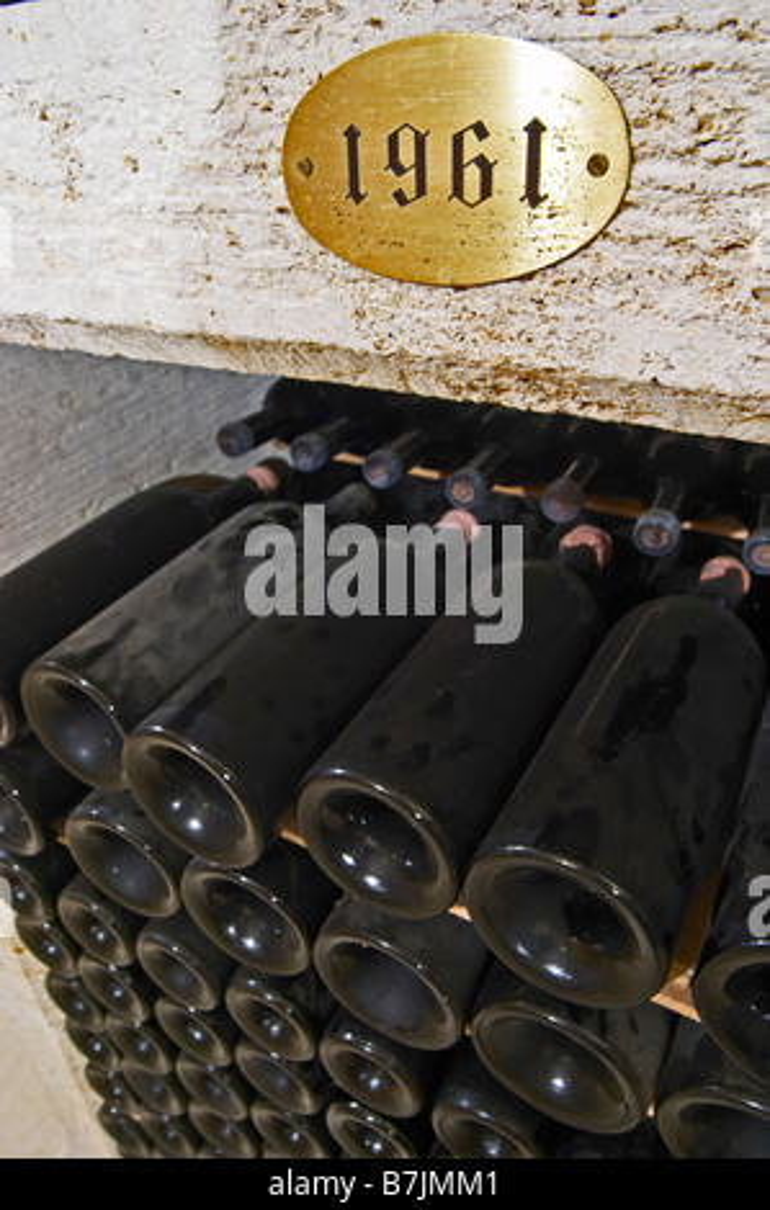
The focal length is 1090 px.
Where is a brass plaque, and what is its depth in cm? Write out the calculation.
Pixel: (457, 158)
Opposite edges: (284, 166), (629, 150)
Size in the image = √((629 − 284)² + (166 − 150)²) = 345 px
Physical size ≈ 14.0 cm
Distance = focal length × physical size ÷ size in the image = 1090 × 14.0 ÷ 345 = 44.2 cm
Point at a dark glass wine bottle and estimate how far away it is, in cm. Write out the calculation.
Pixel: (451, 737)
Opposite edges: (343, 886), (606, 536)
Size in the image = √((606 − 343)² + (886 − 536)²) = 438 px
Physical size ≈ 21.0 cm
Distance = focal length × physical size ÷ size in the image = 1090 × 21.0 ÷ 438 = 52.3 cm
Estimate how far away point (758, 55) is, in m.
0.39
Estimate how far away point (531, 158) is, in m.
0.43
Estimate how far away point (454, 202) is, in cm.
44.9
